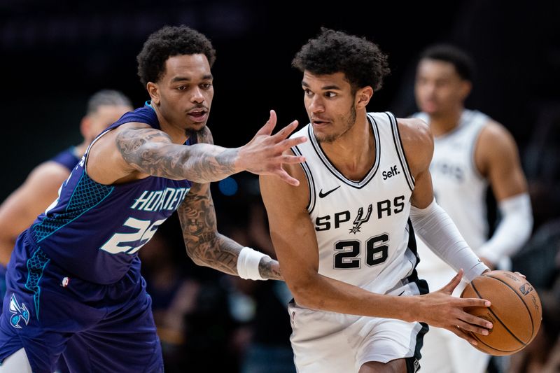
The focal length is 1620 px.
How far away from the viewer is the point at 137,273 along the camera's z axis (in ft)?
28.3

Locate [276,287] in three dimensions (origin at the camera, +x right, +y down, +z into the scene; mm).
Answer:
(-29, 915, 14711)

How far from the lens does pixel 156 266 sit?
1627cm

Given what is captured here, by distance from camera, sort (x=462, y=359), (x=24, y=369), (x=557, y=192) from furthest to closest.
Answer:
1. (x=557, y=192)
2. (x=462, y=359)
3. (x=24, y=369)

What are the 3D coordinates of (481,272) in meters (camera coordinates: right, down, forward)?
(1.02, 0.44, 8.20)

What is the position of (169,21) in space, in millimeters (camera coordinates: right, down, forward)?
(-1369, -2052, 20125)

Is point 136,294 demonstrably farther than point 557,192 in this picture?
No

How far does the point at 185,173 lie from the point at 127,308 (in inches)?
64.9

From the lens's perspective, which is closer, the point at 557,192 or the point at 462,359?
the point at 462,359

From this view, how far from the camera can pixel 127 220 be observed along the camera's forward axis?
7.88 meters

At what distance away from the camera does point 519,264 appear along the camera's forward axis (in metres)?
15.4

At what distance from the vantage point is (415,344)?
26.0ft

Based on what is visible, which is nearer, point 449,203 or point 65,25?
point 449,203

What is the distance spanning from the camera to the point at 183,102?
7926mm

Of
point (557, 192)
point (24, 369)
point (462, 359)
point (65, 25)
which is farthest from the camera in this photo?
point (65, 25)

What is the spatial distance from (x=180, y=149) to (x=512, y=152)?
5.66 m

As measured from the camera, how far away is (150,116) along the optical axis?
7887 millimetres

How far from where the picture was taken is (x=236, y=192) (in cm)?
2077

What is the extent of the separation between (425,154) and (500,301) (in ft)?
3.72

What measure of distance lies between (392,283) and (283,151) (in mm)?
2139

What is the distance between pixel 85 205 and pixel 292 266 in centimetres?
107

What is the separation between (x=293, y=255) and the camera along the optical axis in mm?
7555

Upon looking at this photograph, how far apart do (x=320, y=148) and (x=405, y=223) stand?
685 mm
